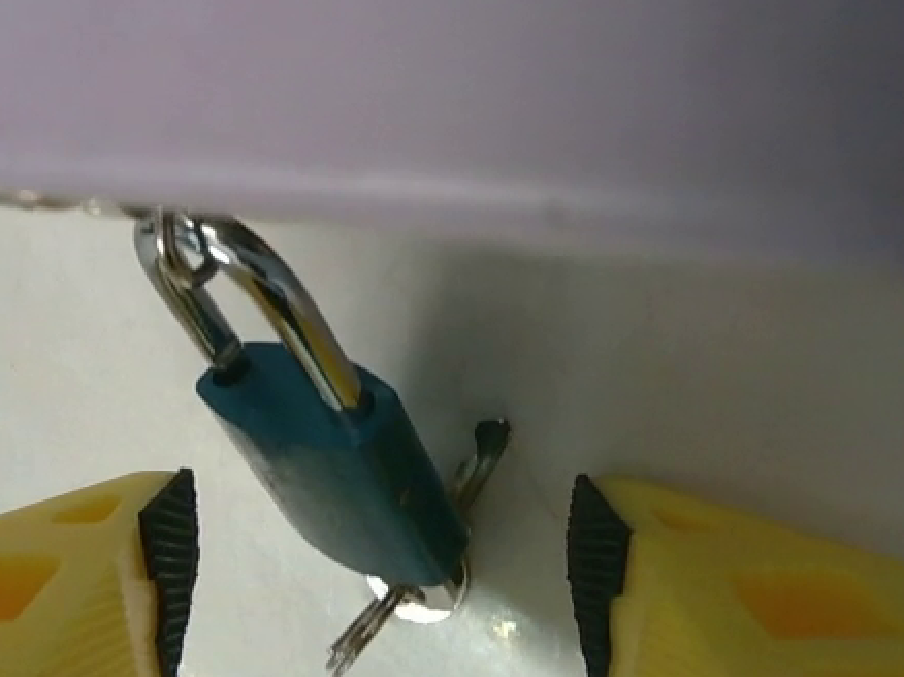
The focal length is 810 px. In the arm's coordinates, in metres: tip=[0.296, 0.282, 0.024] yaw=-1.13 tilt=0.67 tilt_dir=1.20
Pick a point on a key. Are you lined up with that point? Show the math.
Key: at (490, 434)
Where the gripper would land if lowered straight down: (385, 512)
Gap right in the picture ~ 0.009 m
Gap up in the picture ~ 0.008 m
Picture right, in the arm's axes = (cos(yaw), sin(yaw)) = (cos(-1.13), sin(-1.13)) = (0.427, -0.904)
Picture up, in the arm's axes = (-sin(yaw), cos(yaw)) = (0.904, 0.427)
Move = gap right * picture right + gap up * picture up = 0.009 * (0.427, -0.904) + 0.008 * (0.904, 0.427) = (0.011, -0.005) m
Goal = tip + move = (0.296, 0.282) + (0.011, -0.005) = (0.307, 0.277) m
Length of the move = sqrt(0.011**2 + (-0.005)**2) = 0.012 m
Lined up (within 0.02 m)? 0.012 < 0.02, so yes
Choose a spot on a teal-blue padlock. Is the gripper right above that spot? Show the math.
Teal-blue padlock: at (325, 434)
Where the gripper would land if lowered straight down: (385, 512)
Gap right in the picture ~ 0.002 m
Gap up in the picture ~ 0.013 m
Picture right, in the arm's axes = (cos(yaw), sin(yaw)) = (cos(-1.13), sin(-1.13)) = (0.427, -0.904)
Picture up, in the arm's axes = (-sin(yaw), cos(yaw)) = (0.904, 0.427)
Move = gap right * picture right + gap up * picture up = 0.002 * (0.427, -0.904) + 0.013 * (0.904, 0.427) = (0.013, 0.004) m
Goal = tip + move = (0.296, 0.282) + (0.013, 0.004) = (0.309, 0.286) m
Length of the move = sqrt(0.013**2 + 0.004**2) = 0.014 m
Lined up (within 0.02 m)? 0.014 < 0.02, so yes
